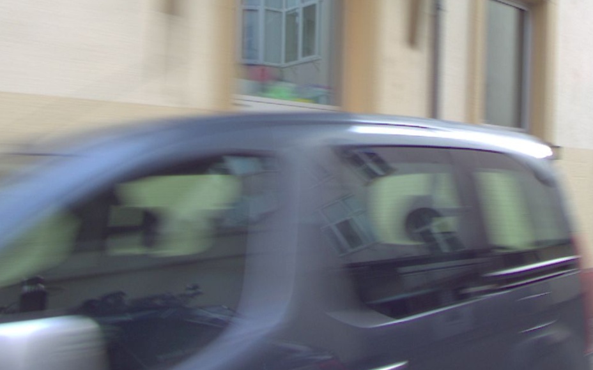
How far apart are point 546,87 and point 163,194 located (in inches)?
225

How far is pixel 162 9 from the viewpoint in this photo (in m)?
3.92

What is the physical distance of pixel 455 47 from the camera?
556cm

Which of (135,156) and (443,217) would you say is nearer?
(135,156)

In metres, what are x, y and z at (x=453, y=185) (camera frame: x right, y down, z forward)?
(0.56, 0.00, 2.24)

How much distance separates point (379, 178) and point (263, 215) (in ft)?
3.00

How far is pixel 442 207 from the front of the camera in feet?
8.40

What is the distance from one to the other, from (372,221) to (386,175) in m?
0.53

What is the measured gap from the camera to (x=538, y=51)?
6.51 meters

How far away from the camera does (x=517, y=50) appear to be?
6.68 m

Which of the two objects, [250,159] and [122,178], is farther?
[250,159]

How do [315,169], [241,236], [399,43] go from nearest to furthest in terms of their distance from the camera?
[315,169]
[241,236]
[399,43]

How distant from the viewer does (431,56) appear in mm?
5356

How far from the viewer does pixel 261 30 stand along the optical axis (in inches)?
214

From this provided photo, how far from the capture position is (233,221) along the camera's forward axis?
3.38 meters

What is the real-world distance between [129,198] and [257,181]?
1.22ft

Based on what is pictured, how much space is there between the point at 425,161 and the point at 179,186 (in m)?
0.97

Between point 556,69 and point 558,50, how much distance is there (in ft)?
0.62

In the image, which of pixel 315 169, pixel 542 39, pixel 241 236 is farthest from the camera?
pixel 542 39

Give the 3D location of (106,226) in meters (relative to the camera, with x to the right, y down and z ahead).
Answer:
(-0.86, 0.18, 2.90)

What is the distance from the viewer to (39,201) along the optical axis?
135 centimetres

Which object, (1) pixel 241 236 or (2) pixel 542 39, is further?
(2) pixel 542 39

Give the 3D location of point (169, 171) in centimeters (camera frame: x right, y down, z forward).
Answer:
(-32, -3, 161)
